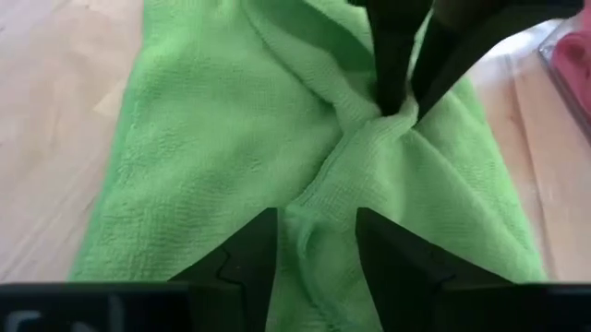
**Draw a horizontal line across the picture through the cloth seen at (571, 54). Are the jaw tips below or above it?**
below

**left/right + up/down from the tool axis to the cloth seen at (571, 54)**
21 cm right, 6 cm up

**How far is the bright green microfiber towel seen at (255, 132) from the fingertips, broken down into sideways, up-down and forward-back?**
3 cm left, 2 cm up, 4 cm forward

